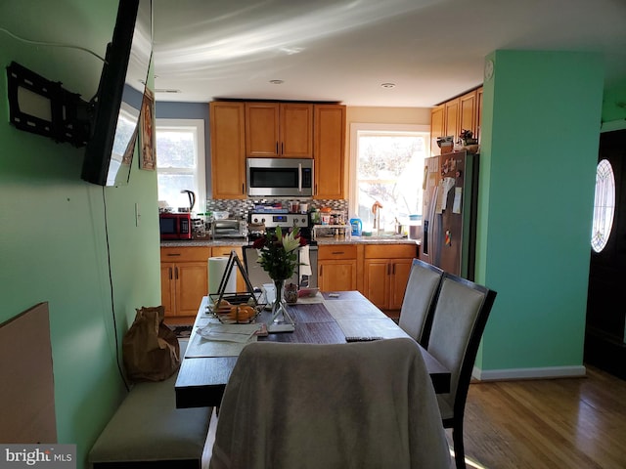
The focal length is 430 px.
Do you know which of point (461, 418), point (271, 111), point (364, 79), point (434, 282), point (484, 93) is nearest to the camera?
point (461, 418)

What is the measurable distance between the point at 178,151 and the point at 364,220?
226 cm

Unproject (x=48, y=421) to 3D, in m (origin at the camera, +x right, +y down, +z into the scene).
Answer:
(-0.75, 0.53, 1.21)

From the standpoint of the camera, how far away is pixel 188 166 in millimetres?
4754

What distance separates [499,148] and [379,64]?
1067mm

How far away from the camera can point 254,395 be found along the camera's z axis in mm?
1110

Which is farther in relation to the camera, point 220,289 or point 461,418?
point 220,289

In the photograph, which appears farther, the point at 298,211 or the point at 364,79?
the point at 298,211

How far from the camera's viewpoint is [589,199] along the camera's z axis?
3072 mm

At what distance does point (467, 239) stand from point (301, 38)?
183cm

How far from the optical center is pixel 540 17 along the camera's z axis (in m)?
2.32

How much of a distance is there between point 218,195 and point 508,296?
296cm

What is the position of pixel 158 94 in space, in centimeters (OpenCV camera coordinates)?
(-155, -141, 429)

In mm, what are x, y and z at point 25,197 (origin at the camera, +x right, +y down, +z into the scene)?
(-767, -98, 1141)

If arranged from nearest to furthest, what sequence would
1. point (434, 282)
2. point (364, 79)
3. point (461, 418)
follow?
point (461, 418)
point (434, 282)
point (364, 79)

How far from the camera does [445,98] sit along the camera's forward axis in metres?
4.34

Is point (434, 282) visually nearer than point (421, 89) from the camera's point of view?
Yes

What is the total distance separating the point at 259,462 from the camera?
1.12 m

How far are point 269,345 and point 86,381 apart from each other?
34.8 inches

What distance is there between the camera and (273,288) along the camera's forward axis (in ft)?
8.69

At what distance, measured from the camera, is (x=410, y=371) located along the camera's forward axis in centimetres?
113

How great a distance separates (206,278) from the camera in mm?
4254

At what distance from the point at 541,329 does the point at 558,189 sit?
1.03 meters
